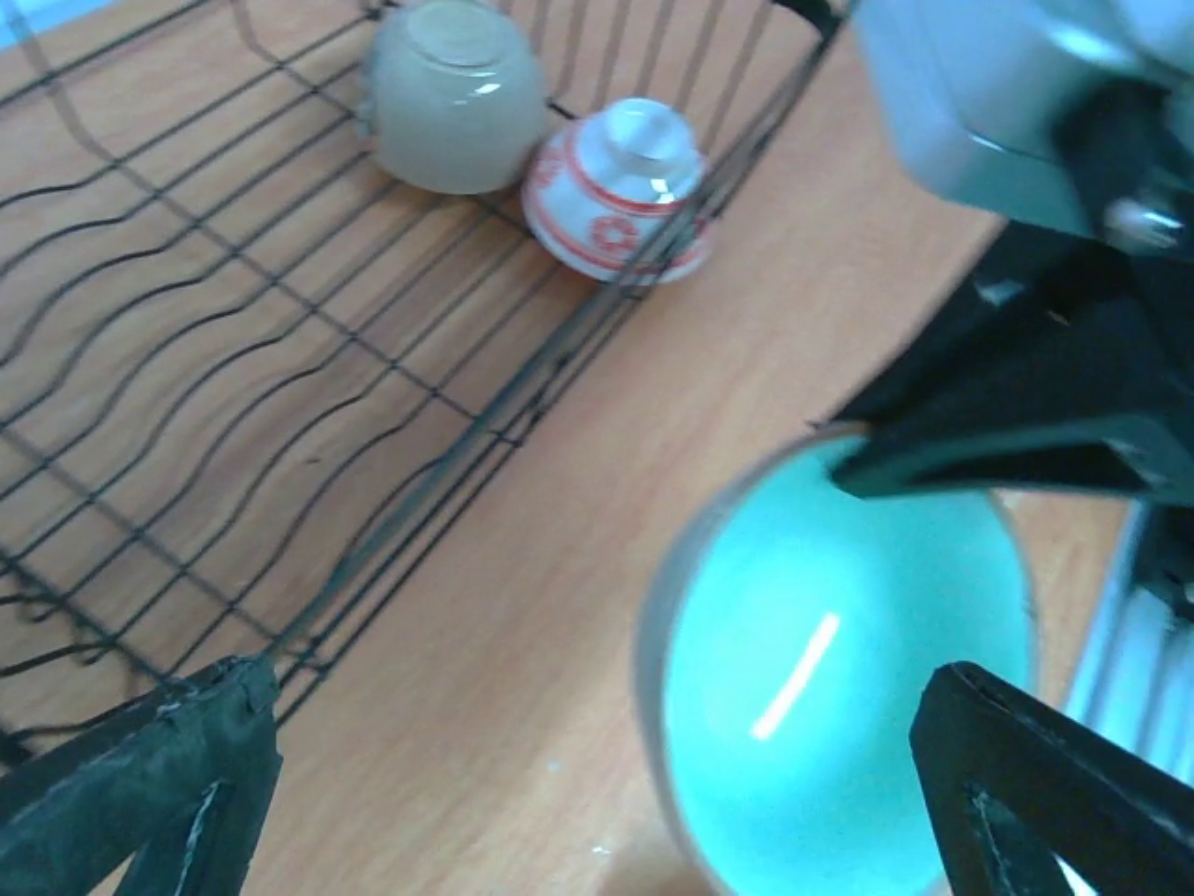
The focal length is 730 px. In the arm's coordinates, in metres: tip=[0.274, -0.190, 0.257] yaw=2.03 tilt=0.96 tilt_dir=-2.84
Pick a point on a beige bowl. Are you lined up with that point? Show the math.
Beige bowl: pixel (454, 107)
Spot straight below the gripper: (475, 788)
Gap right in the picture ≈ -0.045 m
Gap up in the picture ≈ 0.324 m
Picture right, in the arm's axes = (cos(yaw), sin(yaw)) = (cos(2.03), sin(2.03)) = (-0.443, 0.896)
Picture up, in the arm's axes = (-sin(yaw), cos(yaw)) = (-0.896, -0.443)
Move = gap right × picture right + gap up × picture up = -0.045 × (-0.443, 0.896) + 0.324 × (-0.896, -0.443) = (-0.270, -0.184) m
Target = tip + move = (0.274, -0.190) + (-0.270, -0.184) = (0.004, -0.374) m
Distance to move = √((-0.270)² + (-0.184)²) = 0.327 m
Lined up (within 0.02 m)? 0.327 ≥ 0.02, so no
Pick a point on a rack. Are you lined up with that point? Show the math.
Rack: pixel (271, 346)
Spot straight below the gripper: (475, 788)
Gap right in the picture ≈ -0.124 m
Gap up in the picture ≈ 0.205 m
Picture right, in the arm's axes = (cos(yaw), sin(yaw)) = (cos(2.03), sin(2.03)) = (-0.443, 0.896)
Picture up, in the arm's axes = (-sin(yaw), cos(yaw)) = (-0.896, -0.443)
Move = gap right × picture right + gap up × picture up = -0.124 × (-0.443, 0.896) + 0.205 × (-0.896, -0.443) = (-0.129, -0.202) m
Target = tip + move = (0.274, -0.190) + (-0.129, -0.202) = (0.145, -0.392) m
Distance to move = √((-0.129)² + (-0.202)²) = 0.240 m
Lined up (within 0.02 m)? 0.240 ≥ 0.02, so no
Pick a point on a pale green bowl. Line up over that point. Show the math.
Pale green bowl: pixel (806, 607)
Spot straight below the gripper: (475, 788)
Gap right in the picture ≈ 0.078 m
Gap up in the picture ≈ 0.041 m
Picture right, in the arm's axes = (cos(yaw), sin(yaw)) = (cos(2.03), sin(2.03)) = (-0.443, 0.896)
Picture up, in the arm's axes = (-sin(yaw), cos(yaw)) = (-0.896, -0.443)
Move = gap right × picture right + gap up × picture up = 0.078 × (-0.443, 0.896) + 0.041 × (-0.896, -0.443) = (-0.071, 0.052) m
Target = tip + move = (0.274, -0.190) + (-0.071, 0.052) = (0.203, -0.138) m
Distance to move = √((-0.071)² + 0.052²) = 0.088 m
Lined up to begin with (within 0.02 m)? 0.088 ≥ 0.02, so no
